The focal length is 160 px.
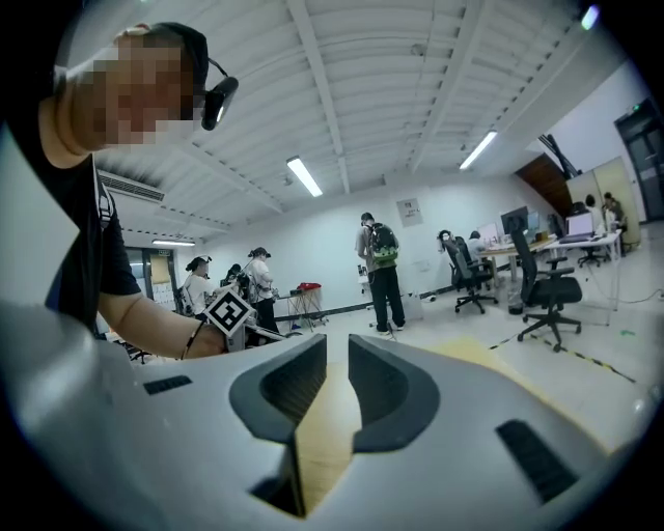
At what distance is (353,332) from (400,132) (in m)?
3.31

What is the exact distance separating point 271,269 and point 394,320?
10.059ft

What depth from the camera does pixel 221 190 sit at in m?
2.54

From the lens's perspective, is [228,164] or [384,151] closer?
[228,164]

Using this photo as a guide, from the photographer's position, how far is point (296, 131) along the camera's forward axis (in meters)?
1.74

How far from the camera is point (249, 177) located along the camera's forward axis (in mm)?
2459

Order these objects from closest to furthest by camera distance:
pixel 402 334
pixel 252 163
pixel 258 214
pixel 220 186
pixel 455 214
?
pixel 402 334 → pixel 252 163 → pixel 220 186 → pixel 455 214 → pixel 258 214

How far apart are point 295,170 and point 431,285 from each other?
331.6 cm

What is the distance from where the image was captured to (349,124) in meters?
1.79

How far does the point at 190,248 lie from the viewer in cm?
402.6

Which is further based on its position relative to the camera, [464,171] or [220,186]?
[464,171]

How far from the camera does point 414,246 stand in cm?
310.6

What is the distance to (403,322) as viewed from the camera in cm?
199.2

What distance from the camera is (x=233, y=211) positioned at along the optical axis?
346.5 cm

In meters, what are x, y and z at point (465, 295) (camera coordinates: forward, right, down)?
(2.376, 2.438, 0.629)

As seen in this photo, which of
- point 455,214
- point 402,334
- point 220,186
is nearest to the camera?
point 402,334

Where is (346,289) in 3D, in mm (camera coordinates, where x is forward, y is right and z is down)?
(3465, 282, 643)

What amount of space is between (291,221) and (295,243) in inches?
22.66

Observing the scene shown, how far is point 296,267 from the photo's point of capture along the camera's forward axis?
145.92 inches

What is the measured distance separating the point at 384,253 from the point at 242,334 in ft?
5.68

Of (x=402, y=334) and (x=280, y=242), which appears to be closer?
(x=402, y=334)

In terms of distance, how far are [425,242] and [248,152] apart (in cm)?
362.6

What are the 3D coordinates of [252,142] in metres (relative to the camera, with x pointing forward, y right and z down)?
(1.721, -1.109, -1.632)
